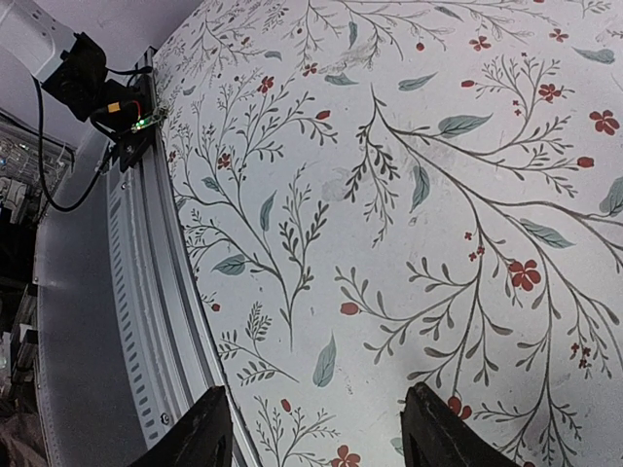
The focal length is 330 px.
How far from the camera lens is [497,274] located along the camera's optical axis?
13.8 centimetres

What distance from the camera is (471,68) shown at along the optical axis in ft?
0.56

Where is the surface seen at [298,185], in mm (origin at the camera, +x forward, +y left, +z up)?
(217, 10, 30)

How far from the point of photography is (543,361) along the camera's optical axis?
0.12 m

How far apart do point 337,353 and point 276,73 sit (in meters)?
0.23

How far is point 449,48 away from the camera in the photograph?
18.4 cm

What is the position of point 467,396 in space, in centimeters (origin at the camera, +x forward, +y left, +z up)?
(12.8, -7.1, -7.6)

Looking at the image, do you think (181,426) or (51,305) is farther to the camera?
(51,305)

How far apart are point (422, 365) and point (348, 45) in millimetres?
228

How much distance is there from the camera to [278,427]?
174 millimetres

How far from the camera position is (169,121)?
1.158ft

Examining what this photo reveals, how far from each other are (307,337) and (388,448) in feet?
0.25

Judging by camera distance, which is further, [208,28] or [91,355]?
[208,28]

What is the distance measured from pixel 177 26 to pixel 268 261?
0.56m

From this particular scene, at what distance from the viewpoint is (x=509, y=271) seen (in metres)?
0.14

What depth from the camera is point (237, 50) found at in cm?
32.2

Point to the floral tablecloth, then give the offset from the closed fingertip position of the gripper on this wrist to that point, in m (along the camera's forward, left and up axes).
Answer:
[410, 194], offset (0.080, -0.051, 0.072)

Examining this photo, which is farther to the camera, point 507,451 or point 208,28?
point 208,28
